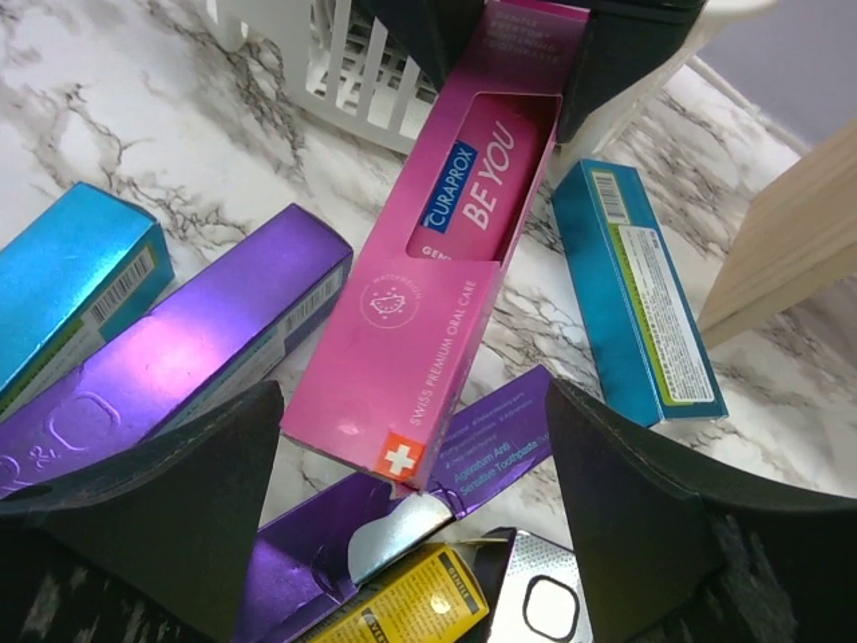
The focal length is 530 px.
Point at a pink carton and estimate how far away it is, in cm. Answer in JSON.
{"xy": [376, 395], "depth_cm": 12.6}
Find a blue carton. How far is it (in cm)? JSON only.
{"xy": [652, 365], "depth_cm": 29.5}
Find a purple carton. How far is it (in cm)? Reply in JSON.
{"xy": [224, 328], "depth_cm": 22.7}
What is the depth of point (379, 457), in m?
0.121
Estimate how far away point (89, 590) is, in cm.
6.7
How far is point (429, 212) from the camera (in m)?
0.149
